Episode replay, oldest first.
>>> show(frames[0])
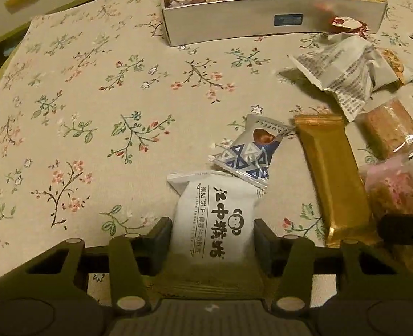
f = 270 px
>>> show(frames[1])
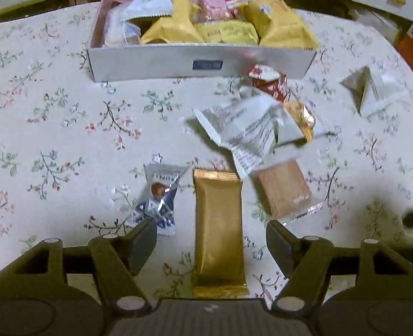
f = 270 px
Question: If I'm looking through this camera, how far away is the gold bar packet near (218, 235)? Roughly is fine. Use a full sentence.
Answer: Along the camera's viewing axis, the gold bar packet near (218, 235) is 195mm out.

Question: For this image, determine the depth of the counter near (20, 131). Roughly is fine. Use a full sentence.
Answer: The range from the camera to the counter near (20, 131) is 220mm.

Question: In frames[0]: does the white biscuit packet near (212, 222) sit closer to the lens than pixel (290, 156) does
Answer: yes

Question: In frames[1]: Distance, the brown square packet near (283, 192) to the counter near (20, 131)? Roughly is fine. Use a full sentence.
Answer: A straight line from the brown square packet near (283, 192) to the counter near (20, 131) would be 251mm long.

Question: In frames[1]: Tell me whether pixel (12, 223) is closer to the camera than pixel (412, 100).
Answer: yes

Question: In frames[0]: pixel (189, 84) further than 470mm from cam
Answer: no

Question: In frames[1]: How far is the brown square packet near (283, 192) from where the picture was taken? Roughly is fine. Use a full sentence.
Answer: The image puts the brown square packet near (283, 192) at a depth of 208mm.

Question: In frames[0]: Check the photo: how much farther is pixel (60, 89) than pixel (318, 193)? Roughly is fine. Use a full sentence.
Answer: From the camera, pixel (60, 89) is more distant than pixel (318, 193) by 74mm.

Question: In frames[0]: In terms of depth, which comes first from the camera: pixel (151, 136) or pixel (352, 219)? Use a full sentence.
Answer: Measured from the camera, the closer of pixel (151, 136) and pixel (352, 219) is pixel (352, 219).

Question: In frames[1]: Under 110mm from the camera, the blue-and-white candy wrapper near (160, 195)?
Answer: no

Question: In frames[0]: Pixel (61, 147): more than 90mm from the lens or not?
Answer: yes

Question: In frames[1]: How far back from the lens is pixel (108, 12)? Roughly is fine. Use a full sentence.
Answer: The camera depth at pixel (108, 12) is 273mm.

